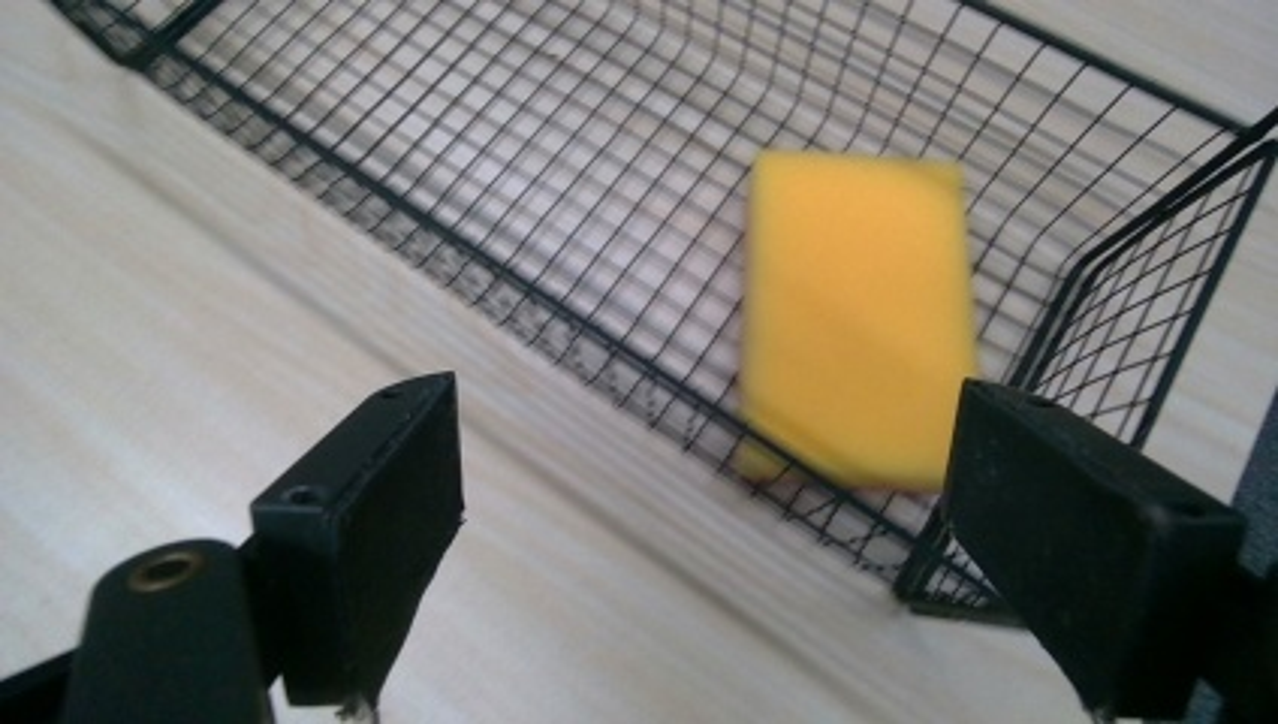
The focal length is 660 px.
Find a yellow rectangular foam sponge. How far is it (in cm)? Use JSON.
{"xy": [857, 345], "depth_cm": 19.9}
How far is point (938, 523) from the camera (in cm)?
21.1
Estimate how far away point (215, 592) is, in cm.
5.6
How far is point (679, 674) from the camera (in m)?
0.202
